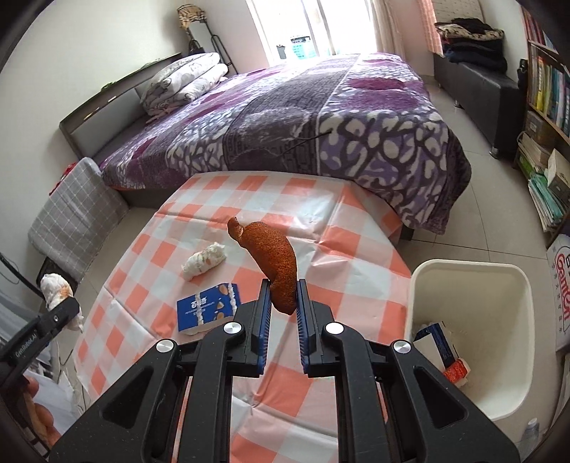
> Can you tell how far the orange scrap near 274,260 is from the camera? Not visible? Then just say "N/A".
The depth is 11.5 cm.
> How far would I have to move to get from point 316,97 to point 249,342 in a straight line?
approx 62.4 cm
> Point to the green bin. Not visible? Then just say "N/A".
N/A
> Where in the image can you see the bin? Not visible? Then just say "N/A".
470,285
